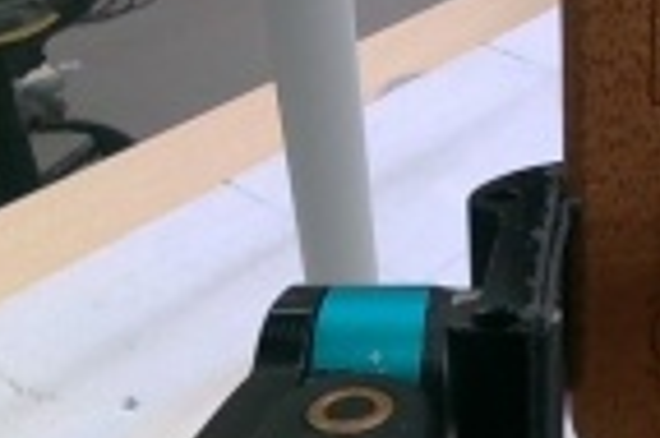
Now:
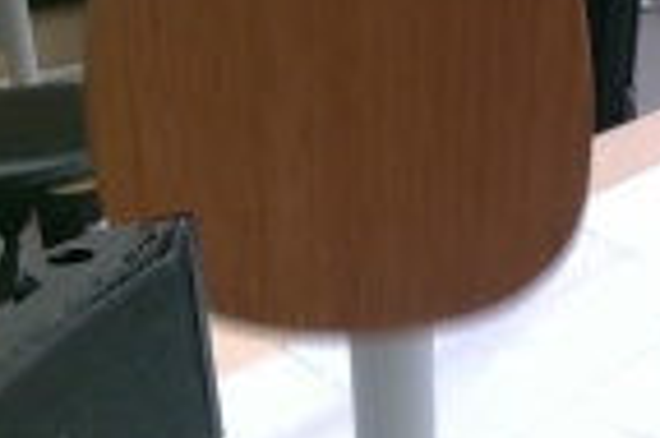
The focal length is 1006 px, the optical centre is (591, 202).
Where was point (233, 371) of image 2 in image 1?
[178, 205]
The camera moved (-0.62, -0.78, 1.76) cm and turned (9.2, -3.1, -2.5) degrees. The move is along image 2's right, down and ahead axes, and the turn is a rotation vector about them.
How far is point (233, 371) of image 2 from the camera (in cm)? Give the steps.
Match in image 1: (178, 205)
Lens distortion: small
Corrected for the turn = (178, 205) rotated by (-9.2, 3.1, 2.5) degrees = (233, 349)
Parallax in y = 349 - 371 = -22 px
Pixels from centre = 349 - 202 = 147 px
Depth = (focal length × move down - pixels from centre × move ahead) / parallax = (1006 × (-0.78) - 147 × 1.76) / (-22) = (-784.68 - 258.72) / (-22) = -1043.4 / (-22) = 47.4 cm
